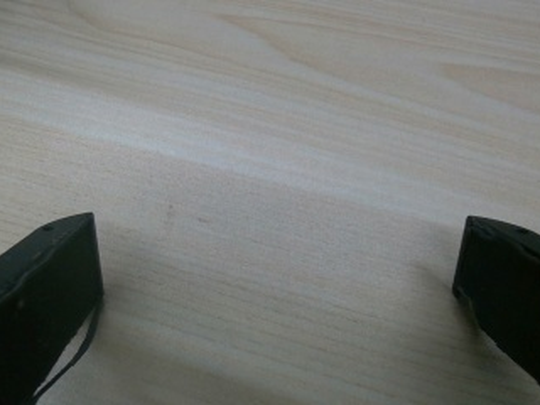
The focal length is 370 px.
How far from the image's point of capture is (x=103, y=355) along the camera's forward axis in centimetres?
8.6

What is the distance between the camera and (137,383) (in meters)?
0.084

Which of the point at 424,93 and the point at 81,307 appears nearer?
the point at 81,307

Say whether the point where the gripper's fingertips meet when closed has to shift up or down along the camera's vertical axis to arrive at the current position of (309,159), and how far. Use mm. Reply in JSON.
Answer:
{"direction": "up", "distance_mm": 20}

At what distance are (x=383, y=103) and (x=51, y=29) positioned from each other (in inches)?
5.05

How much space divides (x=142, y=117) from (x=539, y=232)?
125 mm

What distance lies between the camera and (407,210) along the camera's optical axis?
0.361ft

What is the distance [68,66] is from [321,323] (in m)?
0.122

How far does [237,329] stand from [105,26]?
12.4 cm

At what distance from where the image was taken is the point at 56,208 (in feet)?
0.335

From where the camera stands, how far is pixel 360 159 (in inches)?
4.62

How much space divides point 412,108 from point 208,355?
10.2 centimetres

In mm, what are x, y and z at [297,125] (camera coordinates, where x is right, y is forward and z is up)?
(9, 122, 25)

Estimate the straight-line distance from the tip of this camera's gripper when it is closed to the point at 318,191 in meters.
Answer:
0.017

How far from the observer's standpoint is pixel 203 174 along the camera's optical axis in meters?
0.111

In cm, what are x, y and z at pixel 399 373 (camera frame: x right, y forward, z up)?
(3.1, 9.0, -4.1)

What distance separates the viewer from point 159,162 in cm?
11.2

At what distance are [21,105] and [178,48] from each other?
2.30 inches

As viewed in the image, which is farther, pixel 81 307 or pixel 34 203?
pixel 34 203

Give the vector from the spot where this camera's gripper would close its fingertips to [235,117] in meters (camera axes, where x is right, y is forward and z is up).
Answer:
(-0.012, 0.009, 0.035)

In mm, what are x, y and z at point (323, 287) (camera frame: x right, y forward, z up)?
(14, 98, -22)

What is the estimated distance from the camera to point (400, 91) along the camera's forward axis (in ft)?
0.432

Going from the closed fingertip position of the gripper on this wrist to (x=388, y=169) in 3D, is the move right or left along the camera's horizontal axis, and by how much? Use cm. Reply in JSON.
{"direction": "right", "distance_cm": 3.6}

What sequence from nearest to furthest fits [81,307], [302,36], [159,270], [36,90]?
[81,307]
[159,270]
[36,90]
[302,36]

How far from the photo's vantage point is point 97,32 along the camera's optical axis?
0.447ft

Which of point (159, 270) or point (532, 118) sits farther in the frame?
point (532, 118)

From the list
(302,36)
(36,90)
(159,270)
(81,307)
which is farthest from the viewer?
(302,36)
